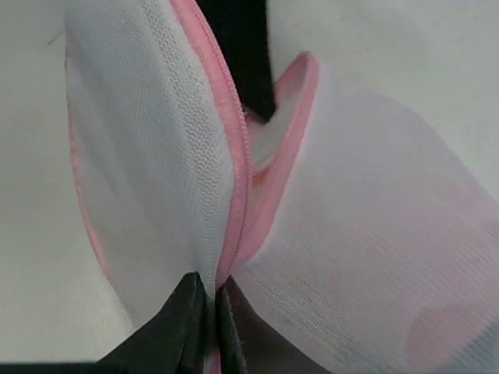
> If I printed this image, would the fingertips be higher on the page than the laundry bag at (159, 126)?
no
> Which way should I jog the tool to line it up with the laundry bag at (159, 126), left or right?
left
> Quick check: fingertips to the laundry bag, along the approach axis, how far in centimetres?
about 2.2 centimetres
